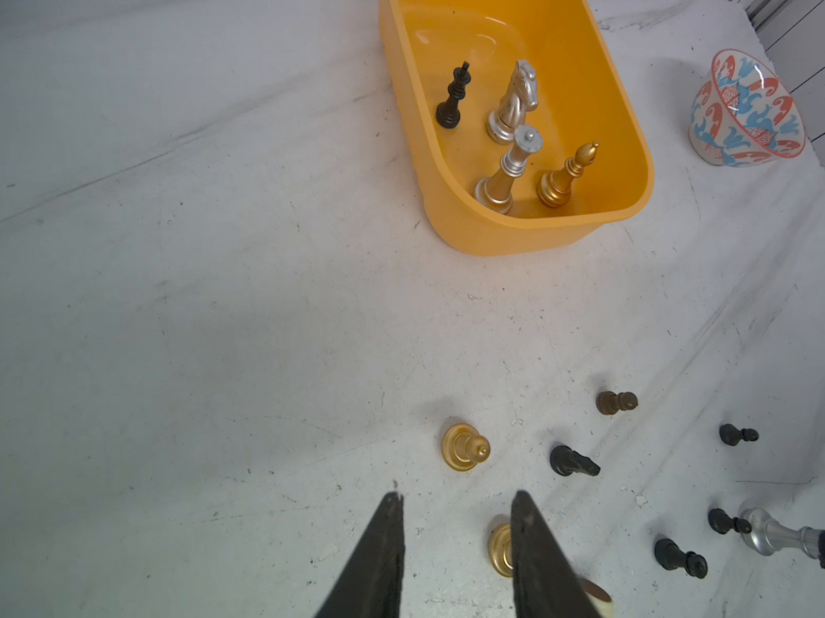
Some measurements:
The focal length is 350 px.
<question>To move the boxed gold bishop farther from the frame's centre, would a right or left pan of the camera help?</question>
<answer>left</answer>
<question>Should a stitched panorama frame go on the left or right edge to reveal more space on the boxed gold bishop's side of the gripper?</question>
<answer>right</answer>
